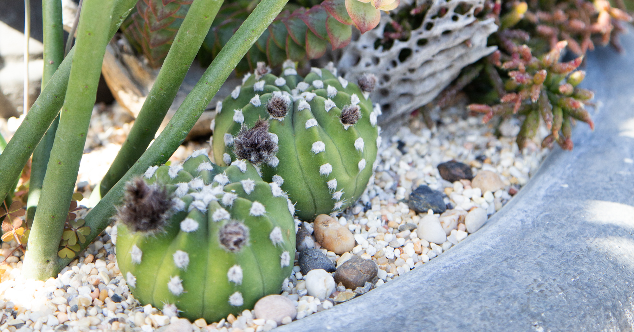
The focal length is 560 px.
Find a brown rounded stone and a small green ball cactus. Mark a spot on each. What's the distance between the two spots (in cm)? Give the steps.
Brown rounded stone: at (333, 234), depth ≈ 24.7 cm
Small green ball cactus: at (204, 238), depth ≈ 19.4 cm
Difference in the image plane ≈ 4.6 cm
Depth difference = 24.7 − 19.4 = 5.3 cm
Straight-line distance = √(difference in the image plane² + depth difference²) = √(4.6² + 5.3²) = 7.0 cm
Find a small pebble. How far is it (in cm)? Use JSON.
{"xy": [275, 308], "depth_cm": 20.1}
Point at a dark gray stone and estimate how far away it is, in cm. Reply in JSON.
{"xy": [355, 272], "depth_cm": 22.7}
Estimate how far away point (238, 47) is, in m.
0.223
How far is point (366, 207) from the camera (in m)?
0.285
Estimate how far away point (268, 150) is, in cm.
22.7
